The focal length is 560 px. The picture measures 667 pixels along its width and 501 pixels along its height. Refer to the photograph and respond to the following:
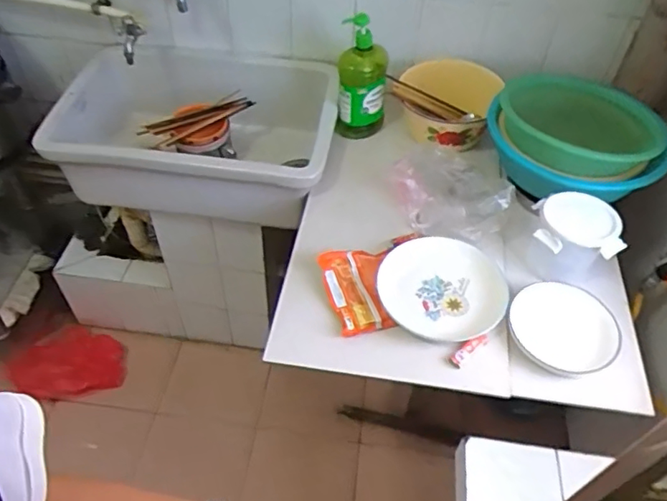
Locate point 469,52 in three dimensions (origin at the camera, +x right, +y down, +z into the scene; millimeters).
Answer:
(316, -460, 1300)

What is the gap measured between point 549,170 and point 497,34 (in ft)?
1.30

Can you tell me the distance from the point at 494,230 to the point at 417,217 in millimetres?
143

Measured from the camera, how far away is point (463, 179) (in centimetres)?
112.7

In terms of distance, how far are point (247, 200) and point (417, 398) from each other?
0.70 metres

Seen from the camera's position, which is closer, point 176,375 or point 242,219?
point 242,219

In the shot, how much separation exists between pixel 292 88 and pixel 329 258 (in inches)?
21.34

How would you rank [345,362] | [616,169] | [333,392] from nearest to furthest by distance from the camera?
[345,362] → [616,169] → [333,392]

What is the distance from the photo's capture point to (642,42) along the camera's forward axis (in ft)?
3.58

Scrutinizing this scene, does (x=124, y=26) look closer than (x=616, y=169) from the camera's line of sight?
No

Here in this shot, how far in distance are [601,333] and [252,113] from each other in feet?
2.91

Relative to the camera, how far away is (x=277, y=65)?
4.467ft

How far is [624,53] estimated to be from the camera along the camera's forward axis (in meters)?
1.18

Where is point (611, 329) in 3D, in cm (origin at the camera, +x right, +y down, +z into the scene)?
(45.9, 13.1, 92.4)

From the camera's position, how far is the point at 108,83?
4.796 feet

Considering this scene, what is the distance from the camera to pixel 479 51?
4.264ft

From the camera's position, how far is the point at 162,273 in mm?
1549

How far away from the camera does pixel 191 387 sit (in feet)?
5.24

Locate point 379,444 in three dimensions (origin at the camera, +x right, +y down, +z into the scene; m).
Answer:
(0.122, 0.521, 1.504)

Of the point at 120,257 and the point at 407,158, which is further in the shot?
the point at 120,257

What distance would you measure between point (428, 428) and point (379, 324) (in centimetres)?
66.6

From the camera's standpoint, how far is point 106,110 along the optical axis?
1.52 metres

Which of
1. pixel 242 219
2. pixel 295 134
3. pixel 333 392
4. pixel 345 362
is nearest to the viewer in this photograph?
pixel 345 362
